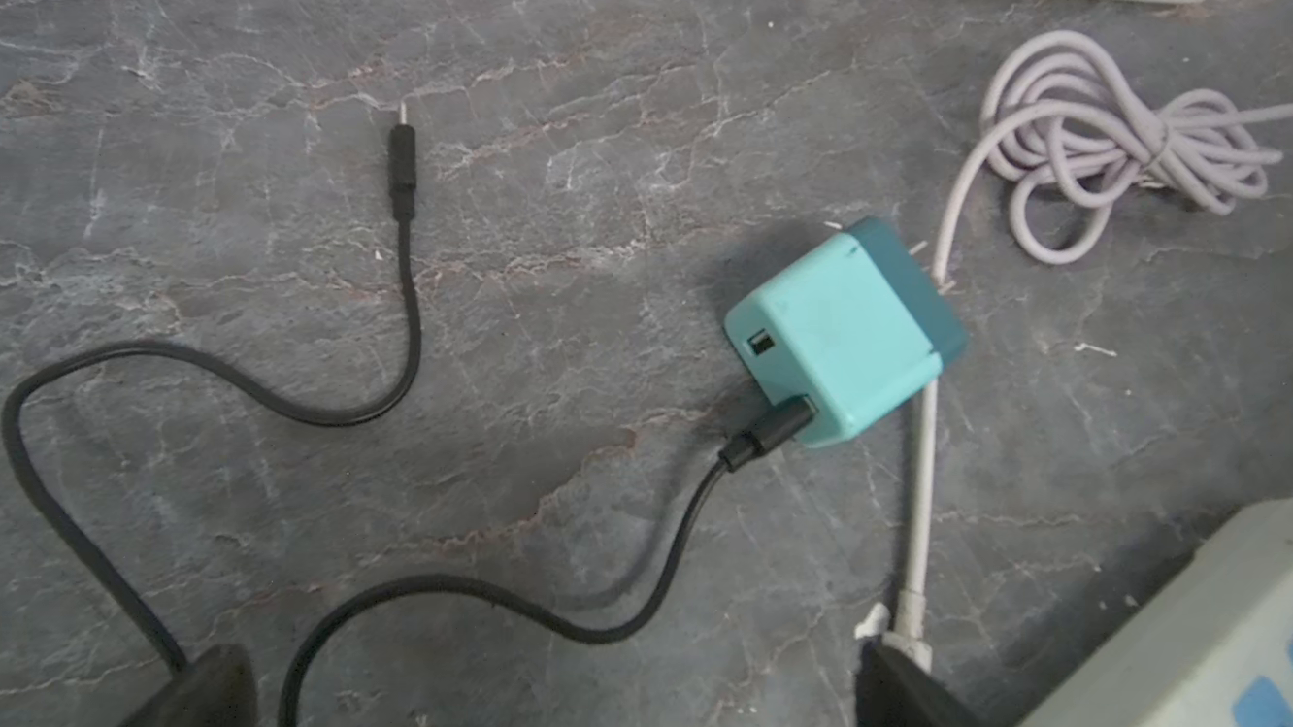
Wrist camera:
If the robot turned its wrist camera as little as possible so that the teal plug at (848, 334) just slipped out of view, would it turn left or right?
Left.
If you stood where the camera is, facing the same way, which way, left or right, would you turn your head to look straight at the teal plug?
Right.
